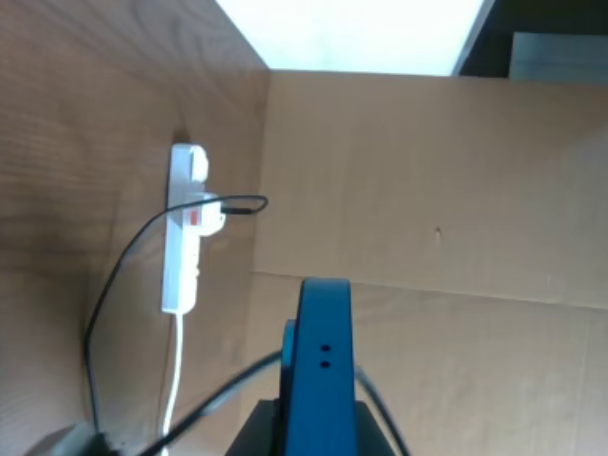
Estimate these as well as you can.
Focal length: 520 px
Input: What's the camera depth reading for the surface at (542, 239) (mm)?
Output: 935 mm
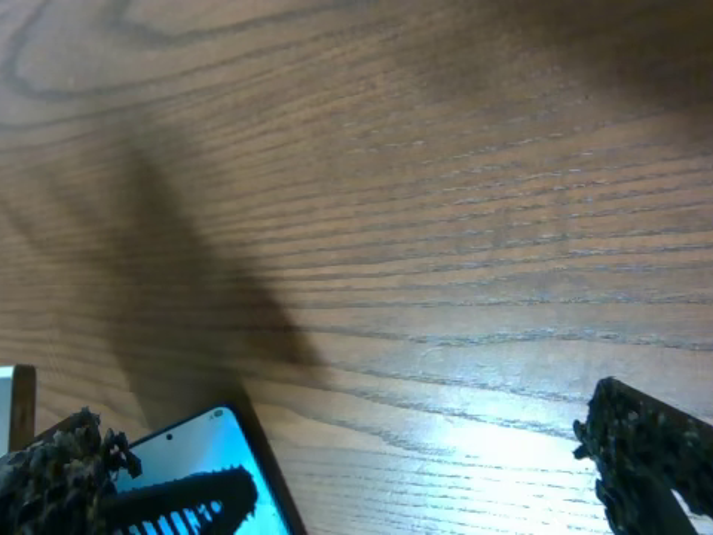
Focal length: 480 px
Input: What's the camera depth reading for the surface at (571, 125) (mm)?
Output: 180 mm
